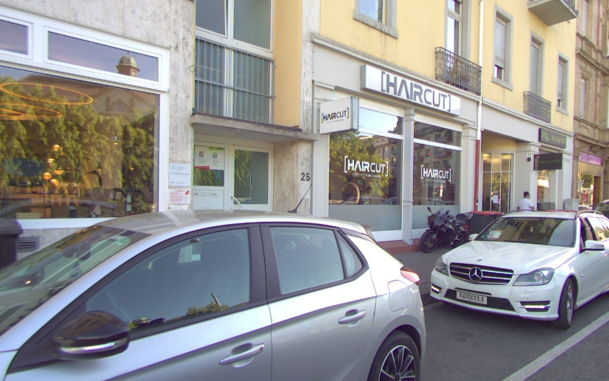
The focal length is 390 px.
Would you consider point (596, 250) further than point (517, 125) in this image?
No

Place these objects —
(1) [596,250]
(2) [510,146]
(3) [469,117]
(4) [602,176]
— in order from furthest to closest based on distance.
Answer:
(4) [602,176] > (2) [510,146] > (3) [469,117] > (1) [596,250]

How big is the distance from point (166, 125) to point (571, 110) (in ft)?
59.2

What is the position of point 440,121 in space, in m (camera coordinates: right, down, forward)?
(3.90, -1.89, 11.16)

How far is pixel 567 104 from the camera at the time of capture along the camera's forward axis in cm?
1727

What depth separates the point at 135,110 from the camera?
7.73 metres

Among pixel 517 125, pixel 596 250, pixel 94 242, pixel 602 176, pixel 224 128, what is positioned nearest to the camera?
pixel 94 242

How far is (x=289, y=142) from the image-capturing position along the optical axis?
8.00 meters

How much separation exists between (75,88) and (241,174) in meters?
3.98

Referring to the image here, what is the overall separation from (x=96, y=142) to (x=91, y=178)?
102 centimetres

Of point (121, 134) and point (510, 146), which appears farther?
point (510, 146)

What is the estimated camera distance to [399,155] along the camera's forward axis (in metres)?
10.2

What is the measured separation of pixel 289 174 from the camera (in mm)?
7974

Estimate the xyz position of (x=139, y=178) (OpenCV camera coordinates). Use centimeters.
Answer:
(-312, -22, 756)

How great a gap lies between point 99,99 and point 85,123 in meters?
2.10

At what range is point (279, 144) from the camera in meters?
8.28

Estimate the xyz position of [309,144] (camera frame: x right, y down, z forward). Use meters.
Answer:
(0.10, -0.87, 7.85)

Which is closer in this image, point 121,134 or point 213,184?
point 213,184

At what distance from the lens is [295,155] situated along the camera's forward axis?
25.7 ft

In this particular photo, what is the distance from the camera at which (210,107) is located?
23.9 feet

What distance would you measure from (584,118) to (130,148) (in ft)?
65.5

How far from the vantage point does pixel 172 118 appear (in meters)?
6.16

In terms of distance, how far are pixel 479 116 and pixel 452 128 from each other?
1.16 m
